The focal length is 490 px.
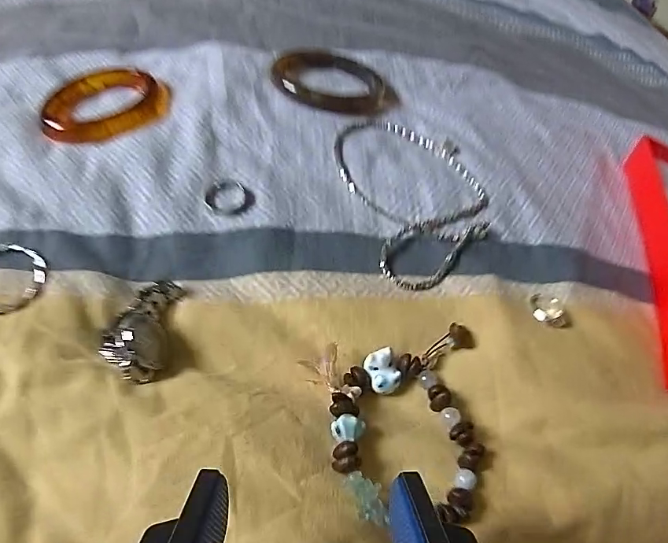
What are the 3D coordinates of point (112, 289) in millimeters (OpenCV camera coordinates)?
(-93, 5, 190)

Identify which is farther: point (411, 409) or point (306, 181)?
point (306, 181)

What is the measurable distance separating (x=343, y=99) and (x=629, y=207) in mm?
215

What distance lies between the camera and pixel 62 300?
18.1cm

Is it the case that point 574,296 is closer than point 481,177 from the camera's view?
Yes

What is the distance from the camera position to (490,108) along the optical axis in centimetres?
33.0

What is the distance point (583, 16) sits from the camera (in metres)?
0.64

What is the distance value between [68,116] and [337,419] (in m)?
0.23

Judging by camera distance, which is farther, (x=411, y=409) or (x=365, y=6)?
(x=365, y=6)

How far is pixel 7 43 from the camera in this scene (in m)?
0.31

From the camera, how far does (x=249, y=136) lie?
0.26 meters

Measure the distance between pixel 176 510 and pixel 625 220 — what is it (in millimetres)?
323

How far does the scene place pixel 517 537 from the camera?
5.92 inches

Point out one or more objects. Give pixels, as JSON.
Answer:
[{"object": "brown bangle", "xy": [334, 79]}, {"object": "silver chain", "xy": [416, 192]}, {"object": "beaded bracelet", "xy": [407, 420]}, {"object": "gold ring", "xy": [548, 312]}, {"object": "faceted silver bracelet", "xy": [3, 279]}, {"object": "amber bangle", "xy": [105, 105]}]

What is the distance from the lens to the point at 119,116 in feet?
0.83

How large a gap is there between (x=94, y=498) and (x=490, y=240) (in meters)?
0.21

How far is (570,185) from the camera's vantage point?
29.8 cm

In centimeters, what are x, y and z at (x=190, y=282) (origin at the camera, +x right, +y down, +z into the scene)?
(-6.0, 0.4, 19.9)
